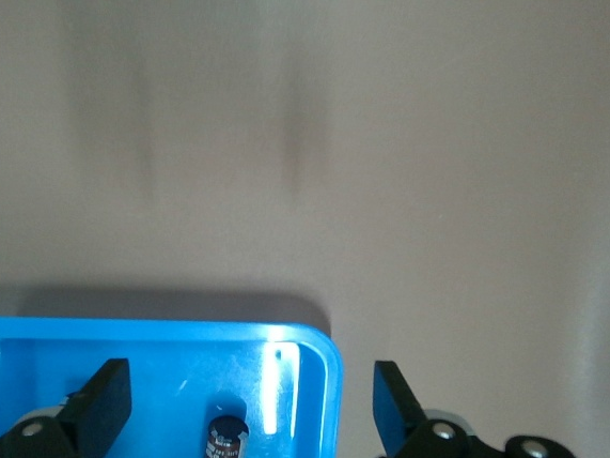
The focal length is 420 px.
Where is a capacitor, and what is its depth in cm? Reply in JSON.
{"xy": [224, 446], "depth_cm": 28.3}
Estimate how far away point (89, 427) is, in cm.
11.9
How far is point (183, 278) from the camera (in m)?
0.29
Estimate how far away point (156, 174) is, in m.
0.28
